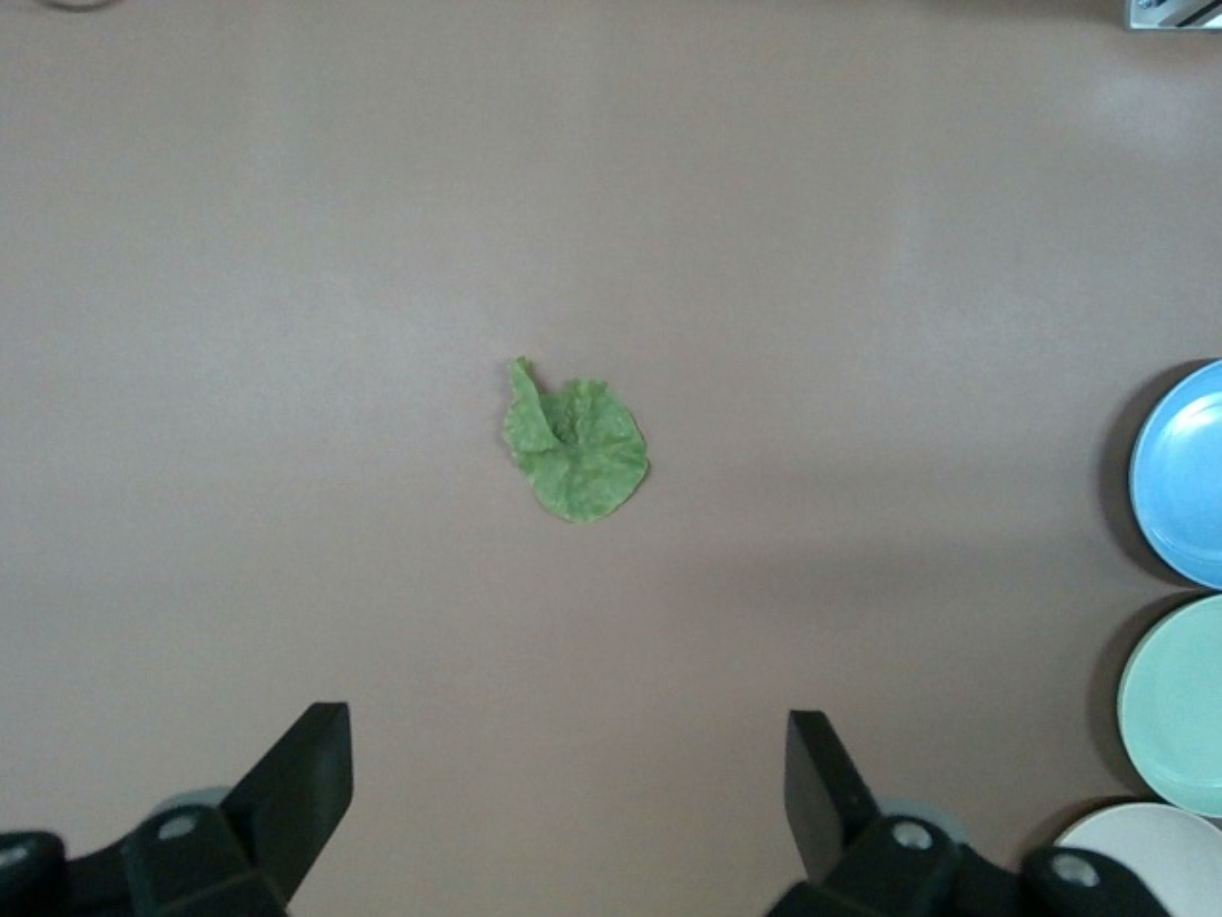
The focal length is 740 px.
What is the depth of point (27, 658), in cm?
63.4
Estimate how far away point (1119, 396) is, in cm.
62.8
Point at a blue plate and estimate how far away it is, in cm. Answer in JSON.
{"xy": [1177, 457], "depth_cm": 62.1}
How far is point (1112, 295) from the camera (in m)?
0.622
